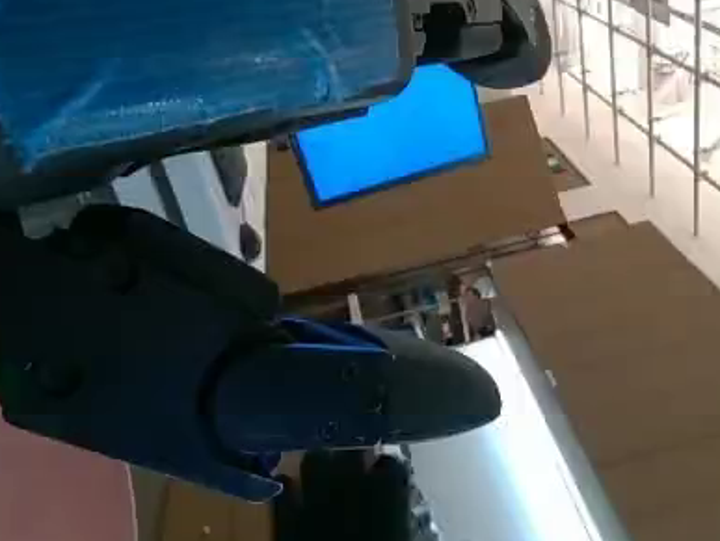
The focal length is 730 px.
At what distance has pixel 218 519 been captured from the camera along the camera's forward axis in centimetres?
246.3

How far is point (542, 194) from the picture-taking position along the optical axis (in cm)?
425.1

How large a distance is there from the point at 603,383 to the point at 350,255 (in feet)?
6.062

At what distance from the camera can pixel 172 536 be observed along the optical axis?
8.030ft

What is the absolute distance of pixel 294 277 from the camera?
4.047 m

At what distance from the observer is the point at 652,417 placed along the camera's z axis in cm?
240.1

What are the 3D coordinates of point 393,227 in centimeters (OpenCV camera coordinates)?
(19.6, -24.6, 417.0)

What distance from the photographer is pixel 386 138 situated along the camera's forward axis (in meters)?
1.323

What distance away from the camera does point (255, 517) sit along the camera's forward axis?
243.3 centimetres

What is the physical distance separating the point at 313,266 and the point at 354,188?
2730 mm

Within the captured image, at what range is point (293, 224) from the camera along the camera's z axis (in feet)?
13.842

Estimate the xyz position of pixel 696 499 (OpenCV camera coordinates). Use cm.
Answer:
(100.1, 68.2, 211.8)

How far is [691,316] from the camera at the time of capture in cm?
275.4

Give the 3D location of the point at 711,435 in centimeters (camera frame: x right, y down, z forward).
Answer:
(113.1, 53.4, 228.2)
